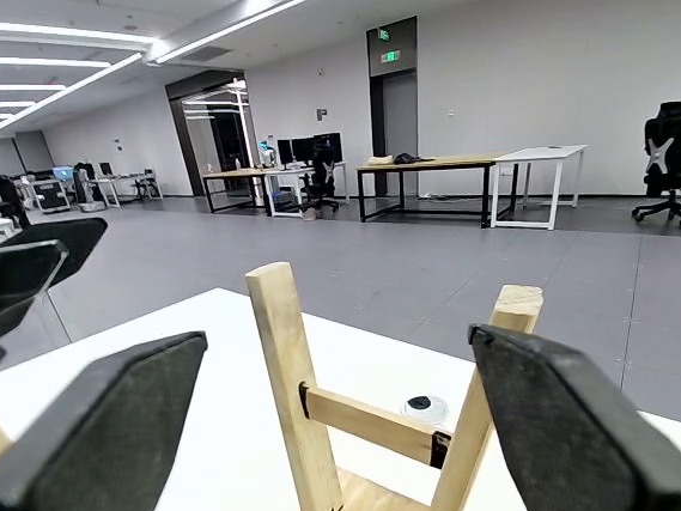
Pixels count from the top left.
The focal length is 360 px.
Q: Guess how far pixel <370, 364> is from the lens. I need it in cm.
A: 47.6 cm
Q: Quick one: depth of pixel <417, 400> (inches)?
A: 15.8 in
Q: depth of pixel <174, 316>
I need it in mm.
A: 710 mm
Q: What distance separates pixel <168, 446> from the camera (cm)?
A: 7.6 cm
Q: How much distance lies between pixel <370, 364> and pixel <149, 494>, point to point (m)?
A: 0.427 m
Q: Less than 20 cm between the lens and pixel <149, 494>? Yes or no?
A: Yes
